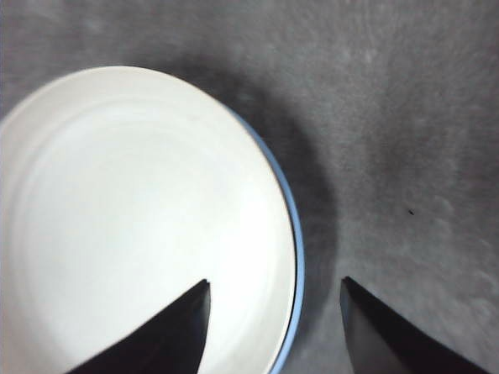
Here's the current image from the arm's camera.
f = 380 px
Ignoring left-right and up-down, how far ahead of the fingers along the gripper's pointing direction is the white plate seen at x=133, y=235?

10.6 cm

Which way should I jog the tool to line it up with the white plate seen at x=133, y=235, left or right?

left

